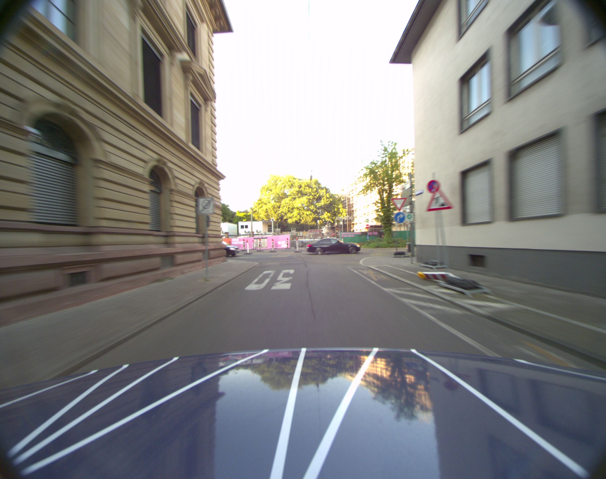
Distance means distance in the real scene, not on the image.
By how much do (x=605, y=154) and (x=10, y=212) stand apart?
11566 mm

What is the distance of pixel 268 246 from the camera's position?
3285 cm

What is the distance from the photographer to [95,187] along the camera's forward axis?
5.68m

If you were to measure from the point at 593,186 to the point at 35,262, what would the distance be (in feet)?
37.4

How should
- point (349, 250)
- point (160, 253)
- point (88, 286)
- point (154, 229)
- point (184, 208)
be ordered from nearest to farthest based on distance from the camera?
point (88, 286) → point (160, 253) → point (154, 229) → point (184, 208) → point (349, 250)

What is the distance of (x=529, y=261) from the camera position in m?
5.64

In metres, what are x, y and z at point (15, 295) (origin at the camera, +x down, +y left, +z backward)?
(0.98, 5.25, -3.87)

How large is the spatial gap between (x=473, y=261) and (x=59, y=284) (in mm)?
11929

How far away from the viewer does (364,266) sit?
12520 millimetres

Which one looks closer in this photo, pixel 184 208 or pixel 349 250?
pixel 184 208

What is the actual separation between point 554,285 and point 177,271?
1192 centimetres

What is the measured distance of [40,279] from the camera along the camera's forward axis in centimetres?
432

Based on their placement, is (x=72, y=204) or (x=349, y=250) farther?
(x=349, y=250)

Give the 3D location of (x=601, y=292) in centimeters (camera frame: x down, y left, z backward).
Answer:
(101, -597, -428)

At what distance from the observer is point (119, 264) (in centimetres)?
622

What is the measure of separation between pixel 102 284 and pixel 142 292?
117 cm

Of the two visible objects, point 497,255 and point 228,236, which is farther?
point 228,236

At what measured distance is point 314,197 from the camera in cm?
6154

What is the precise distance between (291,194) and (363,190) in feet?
105

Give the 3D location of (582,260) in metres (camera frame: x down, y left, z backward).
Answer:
(0.39, -5.96, -4.57)

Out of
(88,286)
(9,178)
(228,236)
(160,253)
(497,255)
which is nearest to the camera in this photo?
(9,178)

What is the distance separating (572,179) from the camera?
4.70m

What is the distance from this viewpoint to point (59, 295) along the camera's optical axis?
15.3 feet
